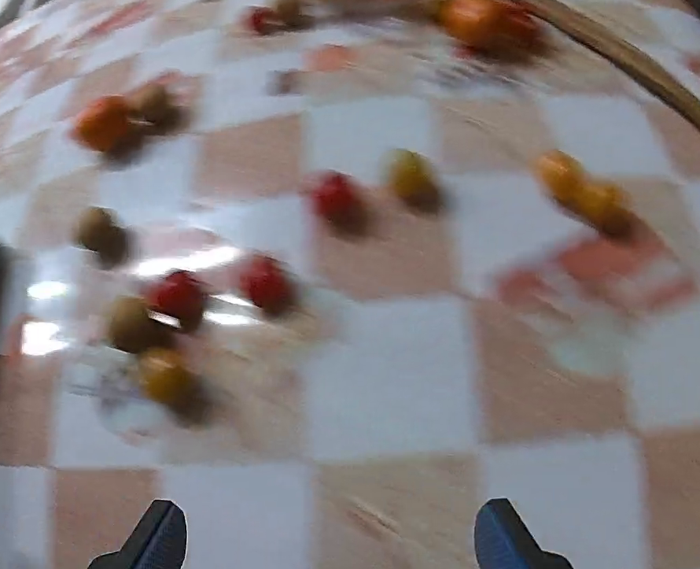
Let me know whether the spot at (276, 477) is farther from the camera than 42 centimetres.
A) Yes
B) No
B)
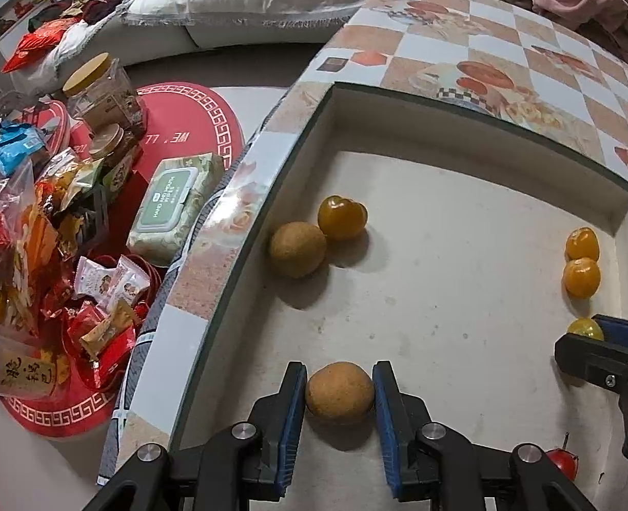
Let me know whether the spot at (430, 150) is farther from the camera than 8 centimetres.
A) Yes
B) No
A)
